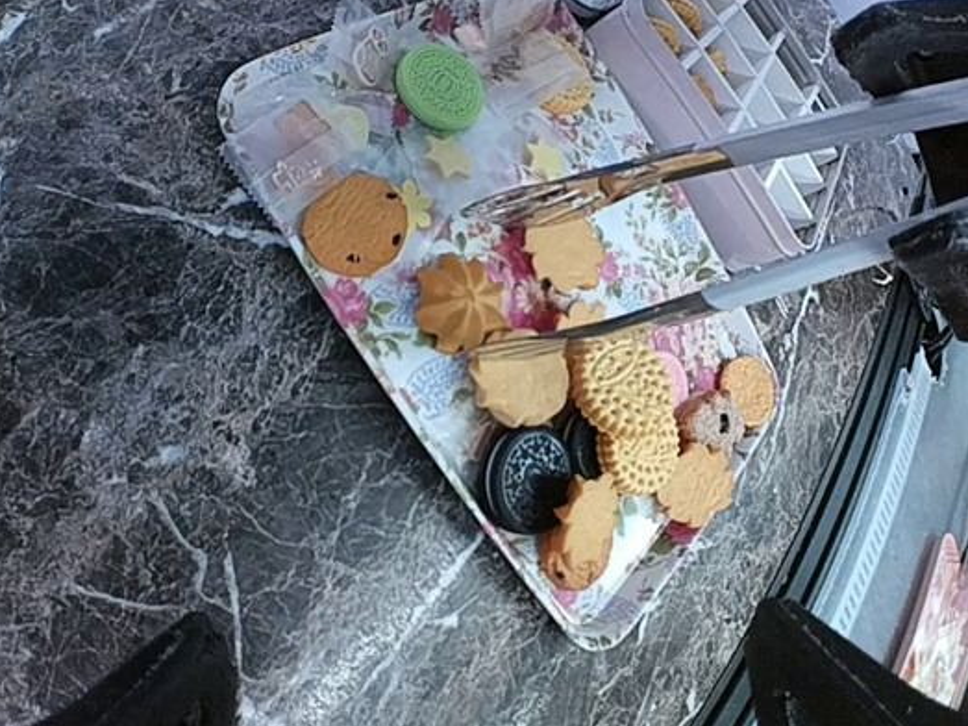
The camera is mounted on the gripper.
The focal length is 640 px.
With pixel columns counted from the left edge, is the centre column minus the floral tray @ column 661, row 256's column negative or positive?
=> Negative.
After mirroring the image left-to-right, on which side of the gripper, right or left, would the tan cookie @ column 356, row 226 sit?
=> Right.
